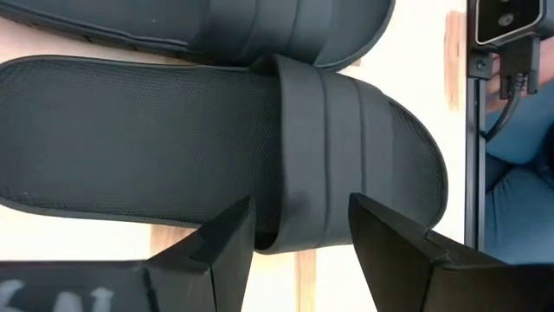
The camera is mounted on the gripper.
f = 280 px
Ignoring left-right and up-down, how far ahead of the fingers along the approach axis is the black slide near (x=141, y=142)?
4.3 cm
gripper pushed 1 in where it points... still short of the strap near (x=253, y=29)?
yes
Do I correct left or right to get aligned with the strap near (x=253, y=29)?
left
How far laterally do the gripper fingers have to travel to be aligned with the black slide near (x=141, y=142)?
left by 8.2 cm
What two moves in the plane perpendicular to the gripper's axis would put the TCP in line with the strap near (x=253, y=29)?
left by 2.3 cm and up by 6.9 cm
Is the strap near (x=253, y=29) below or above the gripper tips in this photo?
above
